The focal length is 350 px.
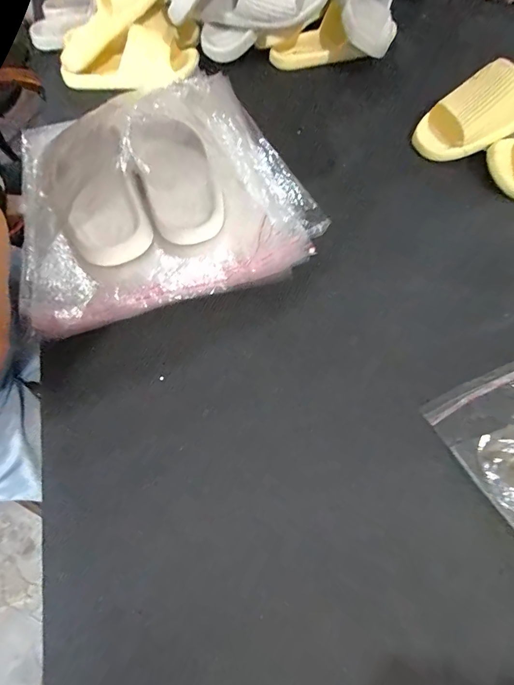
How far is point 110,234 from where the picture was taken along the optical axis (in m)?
0.43

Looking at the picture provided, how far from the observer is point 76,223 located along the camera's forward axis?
16.92 inches

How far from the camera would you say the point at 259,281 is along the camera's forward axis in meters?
0.41

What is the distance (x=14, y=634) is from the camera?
0.89m

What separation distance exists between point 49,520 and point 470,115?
75.0 cm

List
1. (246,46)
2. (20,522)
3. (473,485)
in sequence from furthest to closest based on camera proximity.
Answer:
(20,522)
(246,46)
(473,485)

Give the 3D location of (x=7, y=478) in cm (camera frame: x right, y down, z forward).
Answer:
(-33.2, 18.2, 46.9)

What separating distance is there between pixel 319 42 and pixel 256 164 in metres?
0.40

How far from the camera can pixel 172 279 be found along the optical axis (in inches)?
15.64

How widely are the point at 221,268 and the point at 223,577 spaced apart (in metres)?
0.31

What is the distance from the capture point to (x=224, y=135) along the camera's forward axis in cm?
50.6

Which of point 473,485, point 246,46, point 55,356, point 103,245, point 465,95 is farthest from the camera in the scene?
point 246,46

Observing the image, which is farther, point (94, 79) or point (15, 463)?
point (94, 79)

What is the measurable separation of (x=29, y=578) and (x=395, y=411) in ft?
3.65

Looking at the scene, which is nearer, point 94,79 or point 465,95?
point 465,95

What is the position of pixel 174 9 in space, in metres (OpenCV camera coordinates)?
(-0.145, -0.582, 0.615)

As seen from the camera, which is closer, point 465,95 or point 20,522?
point 465,95

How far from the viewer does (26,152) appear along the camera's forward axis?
52.9 cm

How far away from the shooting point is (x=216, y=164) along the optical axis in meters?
0.46

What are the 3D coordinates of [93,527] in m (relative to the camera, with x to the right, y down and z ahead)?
(-0.149, 0.168, 0.319)

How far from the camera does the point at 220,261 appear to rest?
16.19 inches

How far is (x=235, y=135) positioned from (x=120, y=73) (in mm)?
304

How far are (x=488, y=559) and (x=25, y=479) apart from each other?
1.787ft
